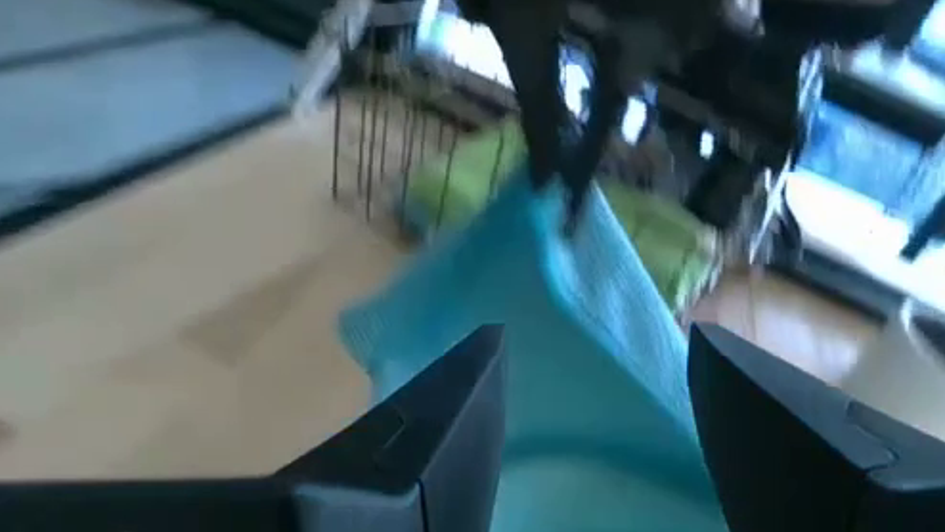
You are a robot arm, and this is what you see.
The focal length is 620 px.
the plant pot at <907, 381> gripper-relative location (centimeters): right: 24.0, down: 18.2 and forward: 26.9
the cloth at <670, 234> distance to camera (centimeters): 44.2
the cloth at <670, 234> L-R distance from jaws (centimeters): right: 7.9
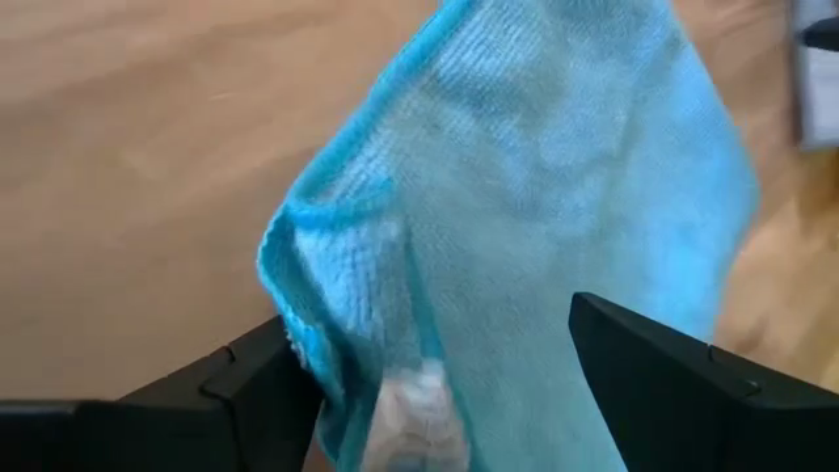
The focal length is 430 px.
the cloth at <531, 176> gripper-relative location (centimeters): right: 2.4, up: 2.9 and forward: 3.6
